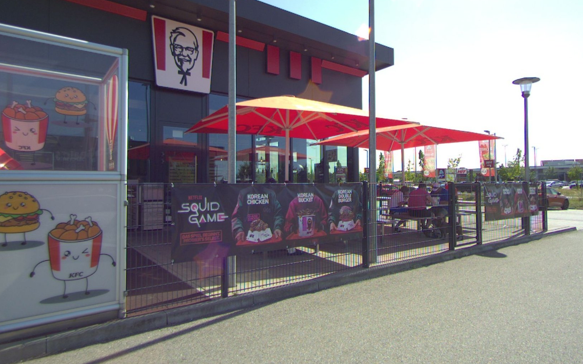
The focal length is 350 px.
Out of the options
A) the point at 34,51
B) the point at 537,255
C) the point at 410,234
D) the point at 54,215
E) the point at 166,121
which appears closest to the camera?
the point at 54,215

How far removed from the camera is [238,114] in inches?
337

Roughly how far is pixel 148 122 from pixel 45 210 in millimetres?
7453

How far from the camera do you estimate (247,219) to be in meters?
4.20

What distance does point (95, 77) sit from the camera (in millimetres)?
4233

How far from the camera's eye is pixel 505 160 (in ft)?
210

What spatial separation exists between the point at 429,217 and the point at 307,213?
15.4 ft

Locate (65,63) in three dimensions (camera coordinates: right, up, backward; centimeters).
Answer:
(-214, 108, -321)

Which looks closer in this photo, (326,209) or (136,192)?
(326,209)

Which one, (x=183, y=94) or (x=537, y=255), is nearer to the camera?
(x=537, y=255)

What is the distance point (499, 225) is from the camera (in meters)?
10.3

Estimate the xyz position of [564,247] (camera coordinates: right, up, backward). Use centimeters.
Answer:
(565, -131, -756)

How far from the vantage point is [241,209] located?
413 cm

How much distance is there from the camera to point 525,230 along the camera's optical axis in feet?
30.3

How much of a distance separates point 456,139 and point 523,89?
2.17m

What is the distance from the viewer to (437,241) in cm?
745

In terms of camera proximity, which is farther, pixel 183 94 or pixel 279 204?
pixel 183 94

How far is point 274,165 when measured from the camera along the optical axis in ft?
184

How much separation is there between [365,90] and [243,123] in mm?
4133

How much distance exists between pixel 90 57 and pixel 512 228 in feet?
33.8

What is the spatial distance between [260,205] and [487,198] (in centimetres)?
601

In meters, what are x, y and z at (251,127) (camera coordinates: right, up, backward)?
(-1.08, 1.42, -9.40)

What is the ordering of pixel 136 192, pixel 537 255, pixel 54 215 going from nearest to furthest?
pixel 54 215, pixel 537 255, pixel 136 192
